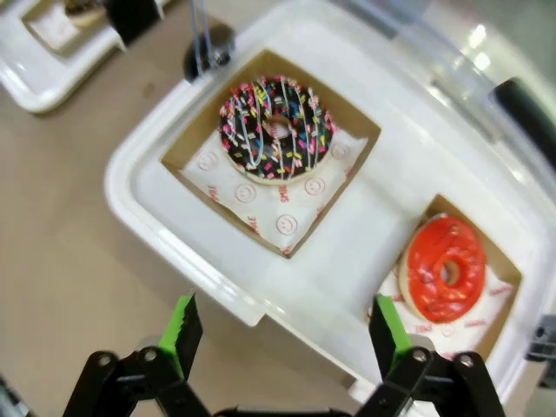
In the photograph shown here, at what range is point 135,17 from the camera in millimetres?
262

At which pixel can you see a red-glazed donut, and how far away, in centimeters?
[445,270], 24.9 centimeters

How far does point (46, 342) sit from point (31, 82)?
28.9 cm

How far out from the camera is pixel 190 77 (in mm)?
245

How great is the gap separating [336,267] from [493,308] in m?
0.182

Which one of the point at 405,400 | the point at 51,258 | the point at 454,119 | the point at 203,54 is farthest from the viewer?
the point at 454,119

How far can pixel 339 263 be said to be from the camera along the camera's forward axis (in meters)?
0.265

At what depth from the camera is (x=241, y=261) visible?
0.255 metres

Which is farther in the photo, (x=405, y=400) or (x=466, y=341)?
(x=466, y=341)

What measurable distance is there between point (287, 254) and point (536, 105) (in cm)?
19.9

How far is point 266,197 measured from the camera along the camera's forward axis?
0.266 meters

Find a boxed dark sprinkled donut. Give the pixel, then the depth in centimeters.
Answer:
(276, 130), 25.5 centimeters

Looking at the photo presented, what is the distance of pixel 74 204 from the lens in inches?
10.03

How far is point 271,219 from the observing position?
0.262 meters

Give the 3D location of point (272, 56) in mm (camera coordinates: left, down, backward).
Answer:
(6, -142, -259)

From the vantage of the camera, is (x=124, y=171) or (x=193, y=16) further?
(x=193, y=16)

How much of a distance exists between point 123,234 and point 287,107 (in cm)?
17.9

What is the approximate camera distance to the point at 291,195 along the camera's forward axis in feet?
0.884

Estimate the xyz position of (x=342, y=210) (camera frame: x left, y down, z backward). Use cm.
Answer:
(-5.6, -0.4, -27.3)
